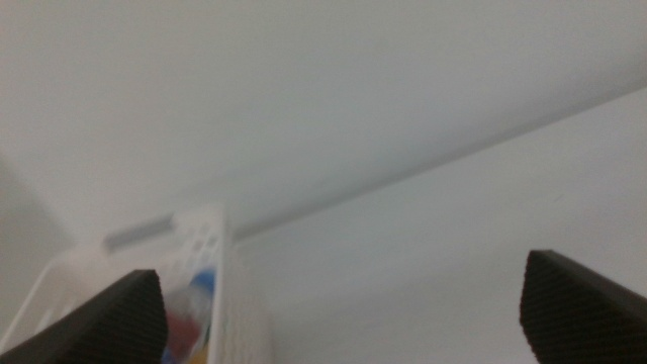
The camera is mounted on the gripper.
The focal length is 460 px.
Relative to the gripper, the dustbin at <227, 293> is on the left.
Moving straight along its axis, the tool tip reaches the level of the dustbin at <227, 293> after 21 cm.
